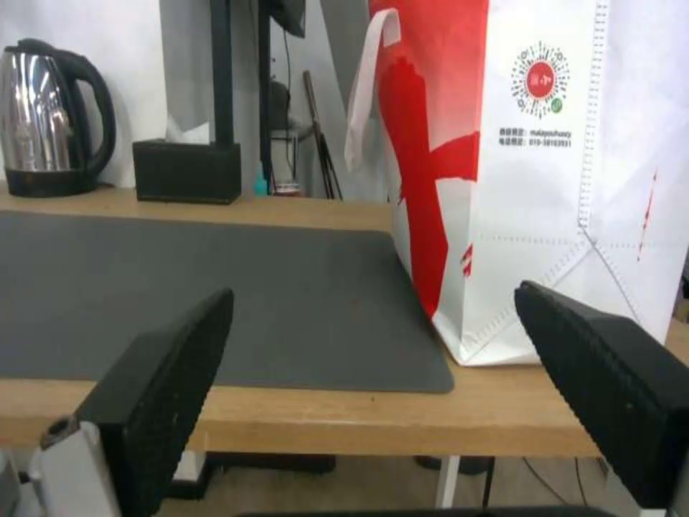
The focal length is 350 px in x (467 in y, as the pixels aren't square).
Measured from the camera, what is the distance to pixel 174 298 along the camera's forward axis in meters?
0.404

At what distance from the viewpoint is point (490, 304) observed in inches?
12.04

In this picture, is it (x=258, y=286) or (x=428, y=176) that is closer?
(x=428, y=176)

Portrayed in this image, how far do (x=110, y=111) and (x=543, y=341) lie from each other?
934 mm

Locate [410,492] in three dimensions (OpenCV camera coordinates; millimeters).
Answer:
(233, 616, 1250)

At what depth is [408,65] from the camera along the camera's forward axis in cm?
32.4

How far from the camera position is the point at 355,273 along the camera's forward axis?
0.495m

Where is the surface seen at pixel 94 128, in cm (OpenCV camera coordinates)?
(-58.2, -23.1, 81.6)

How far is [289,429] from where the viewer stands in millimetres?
256

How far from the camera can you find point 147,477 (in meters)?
0.074

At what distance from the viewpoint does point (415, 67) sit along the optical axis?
0.318m

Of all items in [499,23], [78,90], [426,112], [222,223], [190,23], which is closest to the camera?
[499,23]

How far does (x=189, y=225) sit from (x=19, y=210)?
322 mm

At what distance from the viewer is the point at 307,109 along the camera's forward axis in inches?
111.30

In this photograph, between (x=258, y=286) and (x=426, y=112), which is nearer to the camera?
(x=426, y=112)

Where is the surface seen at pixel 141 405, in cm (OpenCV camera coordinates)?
(-4.1, 2.2, 7.2)

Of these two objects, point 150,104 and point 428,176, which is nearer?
point 428,176

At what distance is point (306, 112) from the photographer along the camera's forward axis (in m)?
2.816

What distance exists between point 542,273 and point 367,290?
20.7cm

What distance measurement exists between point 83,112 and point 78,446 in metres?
0.933

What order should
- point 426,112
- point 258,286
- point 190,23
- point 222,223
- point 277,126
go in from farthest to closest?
1. point 277,126
2. point 190,23
3. point 222,223
4. point 258,286
5. point 426,112

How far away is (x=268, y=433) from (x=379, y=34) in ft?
0.898

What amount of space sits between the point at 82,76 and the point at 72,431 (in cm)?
91.5
